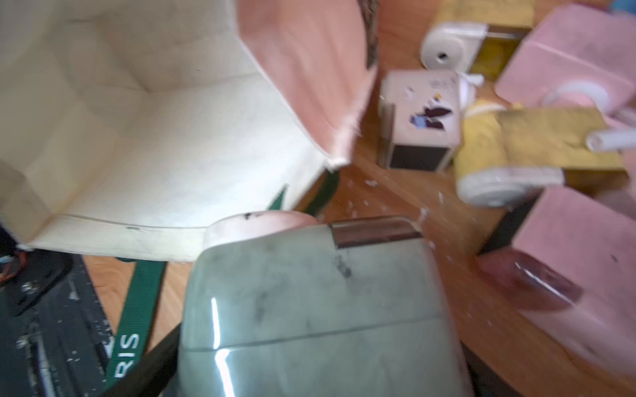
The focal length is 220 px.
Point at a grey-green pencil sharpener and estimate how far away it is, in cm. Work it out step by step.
Pixel: (310, 302)
Edge pixels: (184, 306), (447, 306)
Span in pixels = 447 - 184 = 263 px
Actual span ~ 7.6 cm
Distance = focal length * actual span / span in pixels = 220 * 7.6 / 263 = 6.4 cm
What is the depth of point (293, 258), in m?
0.066
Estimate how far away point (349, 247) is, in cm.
6.7
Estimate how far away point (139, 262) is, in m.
0.245
